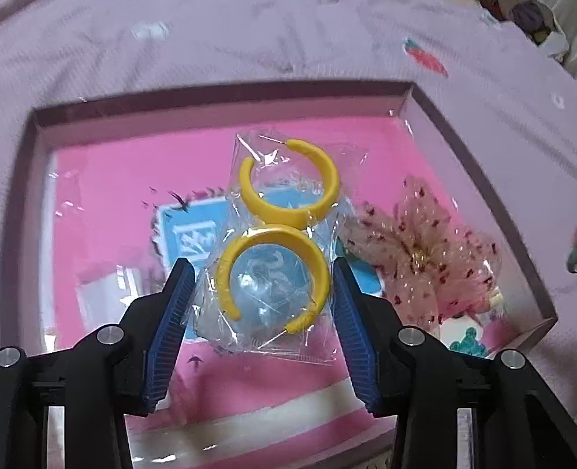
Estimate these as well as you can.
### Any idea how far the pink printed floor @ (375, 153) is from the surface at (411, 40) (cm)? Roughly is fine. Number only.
23

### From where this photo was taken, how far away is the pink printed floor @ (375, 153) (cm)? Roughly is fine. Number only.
27

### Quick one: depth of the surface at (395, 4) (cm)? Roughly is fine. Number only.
43

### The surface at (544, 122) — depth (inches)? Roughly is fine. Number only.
14

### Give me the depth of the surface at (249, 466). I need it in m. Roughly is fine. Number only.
0.15

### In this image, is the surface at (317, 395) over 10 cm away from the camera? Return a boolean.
true

